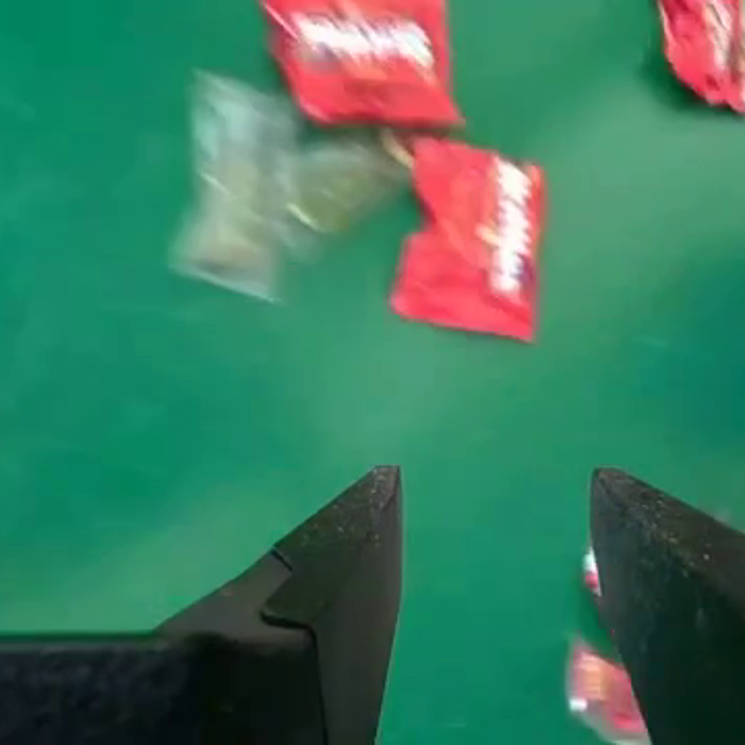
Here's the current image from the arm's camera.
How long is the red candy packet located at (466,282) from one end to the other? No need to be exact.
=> 8 centimetres
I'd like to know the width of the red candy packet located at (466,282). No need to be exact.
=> 5 centimetres
